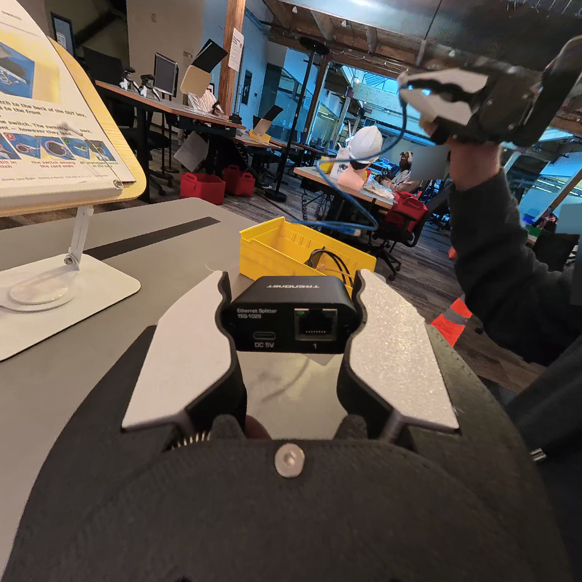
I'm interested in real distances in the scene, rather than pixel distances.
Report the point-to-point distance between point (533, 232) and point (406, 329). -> 4583 mm
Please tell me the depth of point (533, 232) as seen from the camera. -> 3267 mm
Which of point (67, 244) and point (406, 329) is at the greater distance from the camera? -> point (67, 244)
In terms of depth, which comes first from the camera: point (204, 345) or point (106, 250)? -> point (204, 345)
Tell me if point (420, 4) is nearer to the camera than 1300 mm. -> no
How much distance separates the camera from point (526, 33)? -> 2723 mm
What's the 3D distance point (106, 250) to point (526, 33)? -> 4664 mm
